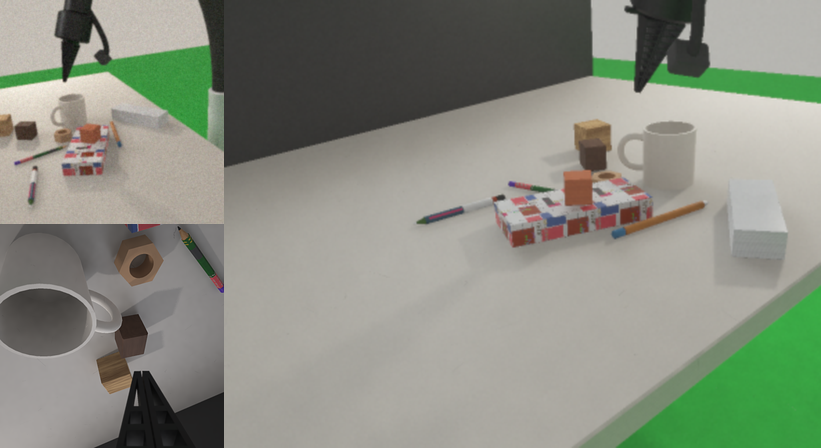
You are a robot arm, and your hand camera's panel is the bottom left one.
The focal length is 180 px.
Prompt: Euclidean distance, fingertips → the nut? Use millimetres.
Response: 116 millimeters

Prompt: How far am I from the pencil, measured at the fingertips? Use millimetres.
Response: 170 millimeters

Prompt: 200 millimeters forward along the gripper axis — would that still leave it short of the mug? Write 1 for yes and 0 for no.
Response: 0

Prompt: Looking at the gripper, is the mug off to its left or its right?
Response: left

